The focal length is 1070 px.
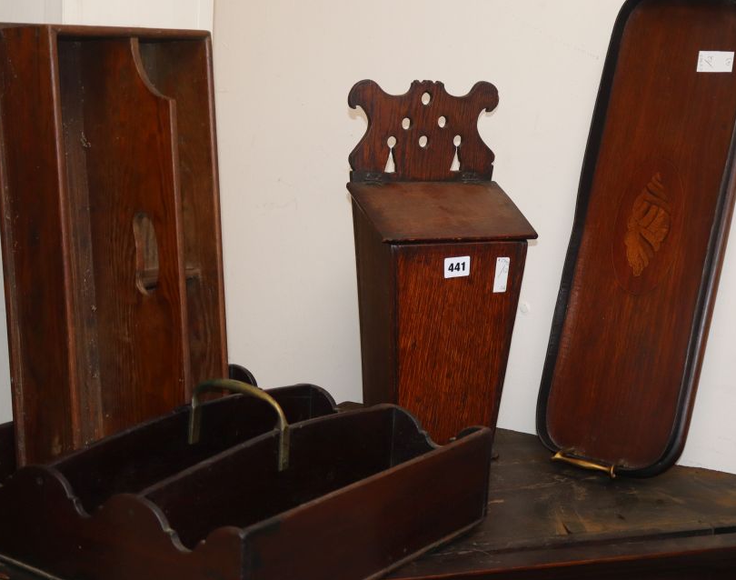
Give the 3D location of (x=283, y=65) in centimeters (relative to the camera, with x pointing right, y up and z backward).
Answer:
(-17, 46, -220)

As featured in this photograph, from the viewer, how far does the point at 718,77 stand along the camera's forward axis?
5.90ft

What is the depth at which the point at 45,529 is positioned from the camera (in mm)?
1265

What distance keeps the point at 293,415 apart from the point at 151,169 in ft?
1.42

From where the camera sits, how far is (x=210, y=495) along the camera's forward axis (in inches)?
52.5

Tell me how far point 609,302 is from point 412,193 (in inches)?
16.3

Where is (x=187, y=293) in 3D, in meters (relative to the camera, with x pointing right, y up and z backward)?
(-0.28, 0.00, -1.64)

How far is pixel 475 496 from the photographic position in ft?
5.01

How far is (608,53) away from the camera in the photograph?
1889 millimetres

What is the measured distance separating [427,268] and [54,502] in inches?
25.9

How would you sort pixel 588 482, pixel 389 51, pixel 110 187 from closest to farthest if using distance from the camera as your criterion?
pixel 110 187 → pixel 588 482 → pixel 389 51

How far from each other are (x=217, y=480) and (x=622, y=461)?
2.58 ft

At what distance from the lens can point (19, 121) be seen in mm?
1409

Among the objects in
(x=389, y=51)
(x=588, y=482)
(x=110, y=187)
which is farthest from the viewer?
(x=389, y=51)

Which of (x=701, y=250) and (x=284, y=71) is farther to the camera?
(x=284, y=71)

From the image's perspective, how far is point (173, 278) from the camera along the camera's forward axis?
4.86 feet

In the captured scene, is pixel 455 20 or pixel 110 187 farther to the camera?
pixel 455 20

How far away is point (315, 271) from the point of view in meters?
2.24

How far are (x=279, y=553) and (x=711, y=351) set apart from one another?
107 centimetres

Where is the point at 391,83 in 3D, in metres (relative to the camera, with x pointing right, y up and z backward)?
(0.05, 0.41, -2.12)

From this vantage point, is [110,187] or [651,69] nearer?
[110,187]

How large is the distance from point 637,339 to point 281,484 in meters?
0.72

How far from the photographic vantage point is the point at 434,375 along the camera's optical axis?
66.7 inches
